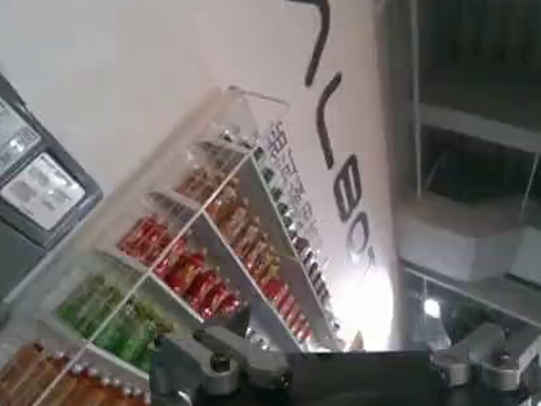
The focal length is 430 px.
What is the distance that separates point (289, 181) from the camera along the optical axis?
287.0 centimetres

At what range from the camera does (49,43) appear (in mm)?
1457

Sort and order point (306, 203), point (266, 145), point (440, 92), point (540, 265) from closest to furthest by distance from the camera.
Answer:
point (266, 145)
point (306, 203)
point (440, 92)
point (540, 265)

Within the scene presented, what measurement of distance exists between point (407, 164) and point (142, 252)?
3477 mm

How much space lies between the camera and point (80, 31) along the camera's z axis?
59.61 inches

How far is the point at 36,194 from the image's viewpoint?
702 mm

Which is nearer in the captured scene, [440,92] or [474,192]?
[440,92]

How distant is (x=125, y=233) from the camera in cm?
185.0

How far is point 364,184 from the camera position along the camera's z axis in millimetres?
3882

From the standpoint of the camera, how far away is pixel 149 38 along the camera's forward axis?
1.710 m

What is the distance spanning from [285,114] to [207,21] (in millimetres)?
812

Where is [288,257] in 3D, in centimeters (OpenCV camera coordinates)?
(11.5, 33.3, 260.8)

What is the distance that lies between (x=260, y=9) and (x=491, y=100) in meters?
2.369

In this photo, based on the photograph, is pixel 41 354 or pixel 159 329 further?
pixel 159 329

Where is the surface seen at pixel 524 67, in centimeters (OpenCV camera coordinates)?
(223.4, -119.3, 351.5)

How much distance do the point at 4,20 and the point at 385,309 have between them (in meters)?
5.628

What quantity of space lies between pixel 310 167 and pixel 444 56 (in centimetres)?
200.6

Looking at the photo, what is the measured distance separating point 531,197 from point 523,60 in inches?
61.81

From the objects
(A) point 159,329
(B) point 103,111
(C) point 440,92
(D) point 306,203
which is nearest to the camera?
(B) point 103,111

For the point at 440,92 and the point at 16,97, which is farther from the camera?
the point at 440,92

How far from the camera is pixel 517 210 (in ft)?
14.034

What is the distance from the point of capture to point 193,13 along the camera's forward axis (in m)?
1.819

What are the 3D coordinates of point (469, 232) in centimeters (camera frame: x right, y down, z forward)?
(213.1, 31.0, 435.1)
